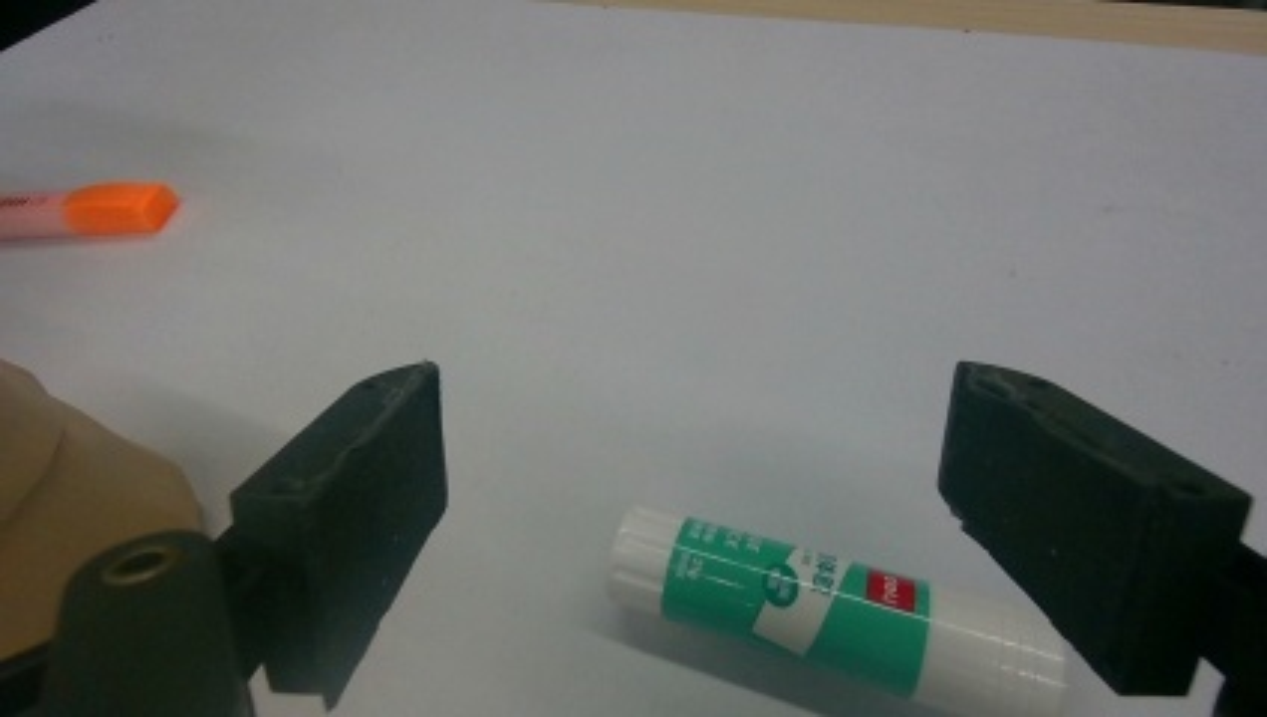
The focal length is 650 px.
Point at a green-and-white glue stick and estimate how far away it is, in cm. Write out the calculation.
Pixel: (966, 652)
Edges: (615, 555), (1061, 680)
Span in pixels = √((1061 - 615)² + (680 - 555)²) = 463 px
Physical span ≈ 9.4 cm
Distance from the camera = focal length × physical span / span in pixels = 650 × 9.4 / 463 = 13.2 cm
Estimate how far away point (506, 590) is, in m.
0.17
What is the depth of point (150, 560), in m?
0.06
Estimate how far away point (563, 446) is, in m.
0.20
